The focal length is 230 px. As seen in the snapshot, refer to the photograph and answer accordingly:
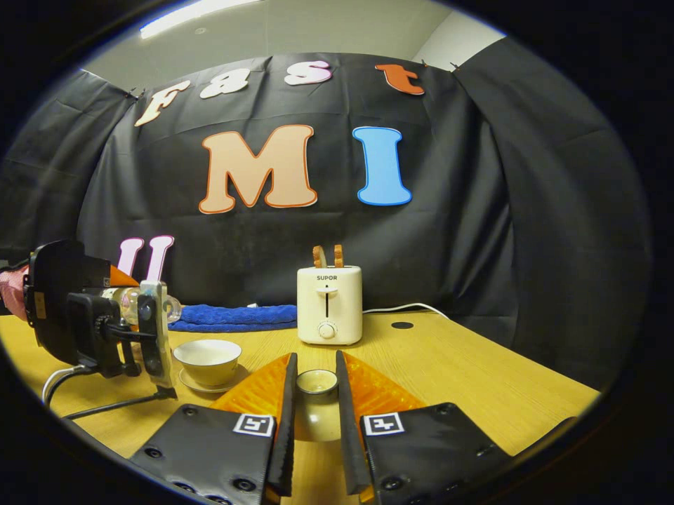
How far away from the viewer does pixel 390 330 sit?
503mm

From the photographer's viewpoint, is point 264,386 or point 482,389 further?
point 482,389

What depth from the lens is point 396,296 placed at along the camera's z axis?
2.174ft

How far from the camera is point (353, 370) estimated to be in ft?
0.384

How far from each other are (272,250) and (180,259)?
35.5 centimetres

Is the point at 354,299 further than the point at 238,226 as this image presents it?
No

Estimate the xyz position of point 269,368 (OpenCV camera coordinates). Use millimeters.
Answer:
(-39, 79, 114)

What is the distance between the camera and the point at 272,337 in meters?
0.465

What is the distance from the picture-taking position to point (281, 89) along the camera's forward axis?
688 millimetres

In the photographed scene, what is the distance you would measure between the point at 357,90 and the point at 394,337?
0.974 m

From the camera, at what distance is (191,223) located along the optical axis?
65.7 cm

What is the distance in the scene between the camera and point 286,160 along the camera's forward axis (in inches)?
25.97

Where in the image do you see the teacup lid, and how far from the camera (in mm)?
(316, 382), 112 mm

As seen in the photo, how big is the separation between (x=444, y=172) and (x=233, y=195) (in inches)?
27.01

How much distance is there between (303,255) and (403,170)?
447mm

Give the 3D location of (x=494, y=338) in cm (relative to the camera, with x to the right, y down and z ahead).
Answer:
(49.9, 29.5, 52.8)

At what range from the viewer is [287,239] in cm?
68.7

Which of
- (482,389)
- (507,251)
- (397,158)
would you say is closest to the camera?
(482,389)
